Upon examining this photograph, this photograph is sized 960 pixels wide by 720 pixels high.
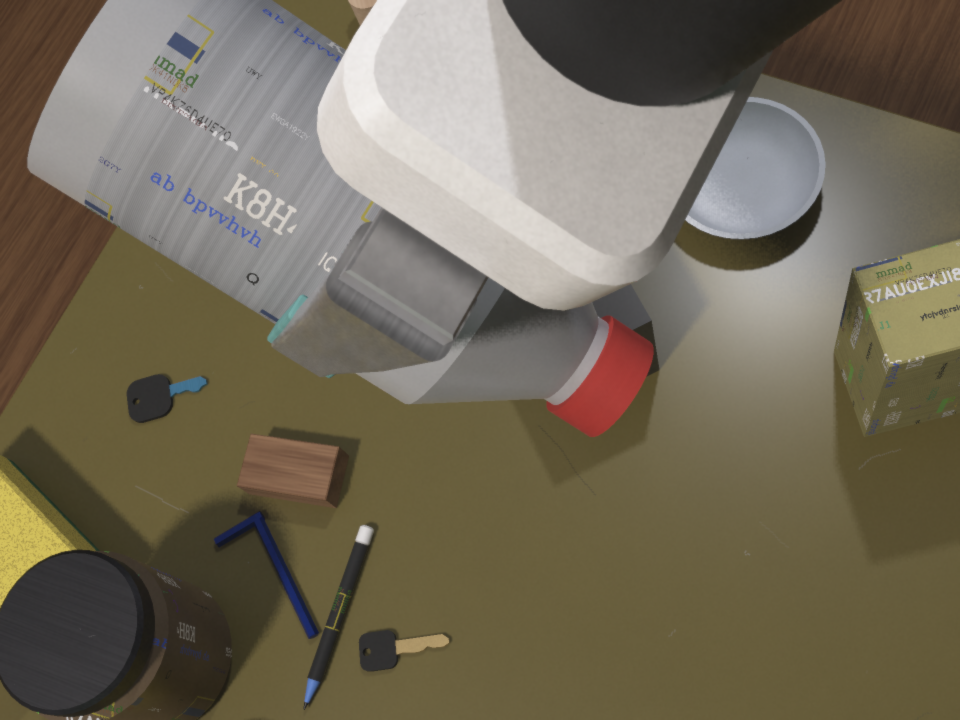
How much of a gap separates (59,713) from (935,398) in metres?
0.41

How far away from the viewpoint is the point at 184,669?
542 mm

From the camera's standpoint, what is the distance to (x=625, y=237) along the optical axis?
15.8cm

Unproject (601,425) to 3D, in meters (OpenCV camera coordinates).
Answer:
(0.031, 0.017, 0.308)

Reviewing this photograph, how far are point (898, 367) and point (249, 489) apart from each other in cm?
32.0

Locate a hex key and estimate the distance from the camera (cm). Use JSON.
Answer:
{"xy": [277, 564], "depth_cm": 60.3}

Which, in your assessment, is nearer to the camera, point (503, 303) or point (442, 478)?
point (503, 303)

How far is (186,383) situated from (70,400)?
0.229 ft

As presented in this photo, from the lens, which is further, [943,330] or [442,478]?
[442,478]

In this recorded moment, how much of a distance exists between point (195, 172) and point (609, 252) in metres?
0.14

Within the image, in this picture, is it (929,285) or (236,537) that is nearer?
(929,285)

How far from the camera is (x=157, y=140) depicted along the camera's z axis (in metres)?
0.26

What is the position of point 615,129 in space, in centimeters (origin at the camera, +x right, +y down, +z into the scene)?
(1.8, -3.1, 16.0)

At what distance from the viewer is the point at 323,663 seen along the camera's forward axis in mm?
580

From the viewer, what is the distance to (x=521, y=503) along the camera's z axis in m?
0.59

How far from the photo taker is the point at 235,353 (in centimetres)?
65.6

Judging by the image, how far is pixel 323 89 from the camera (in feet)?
0.89

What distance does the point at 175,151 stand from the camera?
0.26 meters
